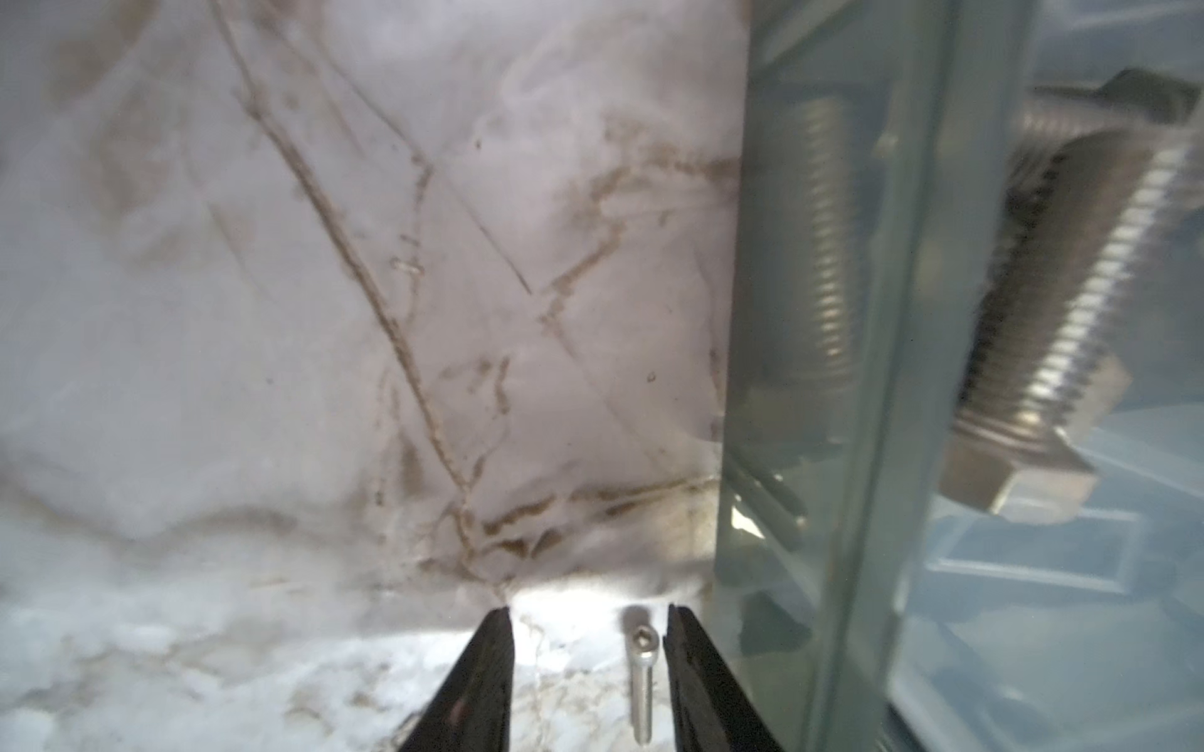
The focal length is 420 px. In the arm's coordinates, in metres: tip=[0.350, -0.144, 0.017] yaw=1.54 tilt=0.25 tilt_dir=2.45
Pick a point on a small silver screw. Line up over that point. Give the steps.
Small silver screw: at (641, 657)
Where the gripper would land: (584, 606)
Error right in the picture ≈ 0.015 m
Error up in the picture ≈ -0.017 m
Picture right, in the arm's axes = (cos(yaw), sin(yaw)) = (cos(1.54), sin(1.54)) = (0.031, 1.000)
Picture up, in the arm's axes = (-sin(yaw), cos(yaw)) = (-1.000, 0.031)
Move = error right × picture right + error up × picture up = 0.015 × (0.031, 1.000) + (-0.017) × (-1.000, 0.031) = (0.017, 0.014) m
New position = tip + move = (0.350, -0.144) + (0.017, 0.014) = (0.367, -0.130) m
Length of the move = √(0.017² + 0.014²) = 0.022 m
Already lined up (within 0.02 m)? 0.022 ≥ 0.02, so no
